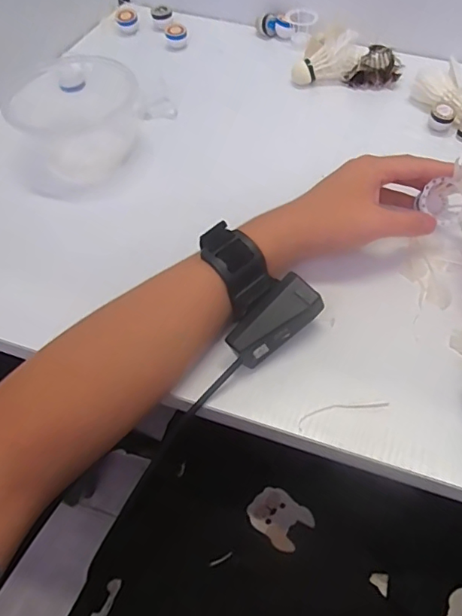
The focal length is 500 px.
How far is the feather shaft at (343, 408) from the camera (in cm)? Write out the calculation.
Edge pixels: (298, 425), (389, 402)
Actual size ≈ 6.5 cm
Apparent size = √((389 − 298)² + (425 − 402)²) = 94 px
Depth = focal length × actual size / apparent size = 500 × 6.5 / 94 = 34.6 cm
